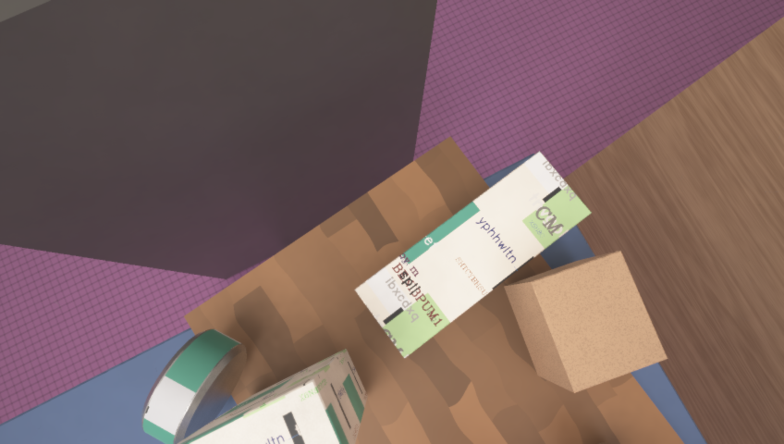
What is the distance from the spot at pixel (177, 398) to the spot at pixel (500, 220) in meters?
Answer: 0.272 metres
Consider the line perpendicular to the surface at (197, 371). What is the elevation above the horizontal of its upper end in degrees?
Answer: 60 degrees
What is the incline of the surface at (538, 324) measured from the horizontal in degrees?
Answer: 90 degrees
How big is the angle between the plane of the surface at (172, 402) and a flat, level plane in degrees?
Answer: 5 degrees
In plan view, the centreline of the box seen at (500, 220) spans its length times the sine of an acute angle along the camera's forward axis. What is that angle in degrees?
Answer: 37 degrees
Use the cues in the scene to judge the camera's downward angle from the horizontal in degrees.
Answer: 80 degrees
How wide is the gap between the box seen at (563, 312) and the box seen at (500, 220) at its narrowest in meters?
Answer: 0.009 metres
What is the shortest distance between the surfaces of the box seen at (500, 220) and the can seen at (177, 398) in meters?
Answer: 0.099 metres
